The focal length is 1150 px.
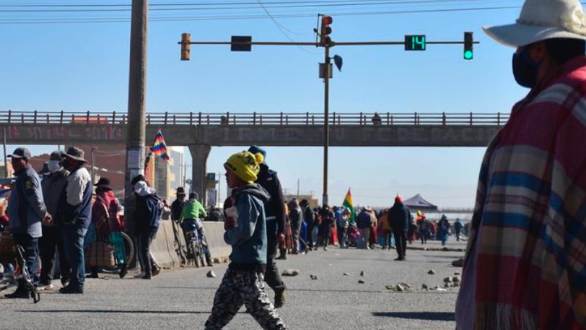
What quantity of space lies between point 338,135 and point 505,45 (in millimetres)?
66550

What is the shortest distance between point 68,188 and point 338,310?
4122mm

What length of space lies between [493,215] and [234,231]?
5564mm

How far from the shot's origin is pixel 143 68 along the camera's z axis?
2140cm

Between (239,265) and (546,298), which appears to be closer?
(546,298)

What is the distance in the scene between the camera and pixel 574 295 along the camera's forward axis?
3548 millimetres

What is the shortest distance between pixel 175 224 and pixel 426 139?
47.2 metres

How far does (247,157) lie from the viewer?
30.7ft

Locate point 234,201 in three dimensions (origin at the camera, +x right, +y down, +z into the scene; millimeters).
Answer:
(-481, 301, 9368)

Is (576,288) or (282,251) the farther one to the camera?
(282,251)

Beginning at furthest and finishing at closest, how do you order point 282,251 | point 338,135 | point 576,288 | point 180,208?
point 338,135
point 180,208
point 282,251
point 576,288

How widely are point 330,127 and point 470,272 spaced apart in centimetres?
6649

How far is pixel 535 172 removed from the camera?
144 inches

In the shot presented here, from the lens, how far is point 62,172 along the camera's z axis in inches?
631

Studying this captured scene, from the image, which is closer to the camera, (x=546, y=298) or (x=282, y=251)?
(x=546, y=298)

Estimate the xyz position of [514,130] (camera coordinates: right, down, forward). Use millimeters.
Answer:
(726, -113, 3750)

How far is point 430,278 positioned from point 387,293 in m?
5.63

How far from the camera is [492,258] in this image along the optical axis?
3.67 m

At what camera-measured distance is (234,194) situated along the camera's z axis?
30.5 ft

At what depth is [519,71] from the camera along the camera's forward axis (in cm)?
400

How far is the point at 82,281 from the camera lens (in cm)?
1599

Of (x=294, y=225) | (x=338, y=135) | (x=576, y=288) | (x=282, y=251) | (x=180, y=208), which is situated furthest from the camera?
(x=338, y=135)

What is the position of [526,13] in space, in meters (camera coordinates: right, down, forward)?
(0.81, -0.53, 3.99)
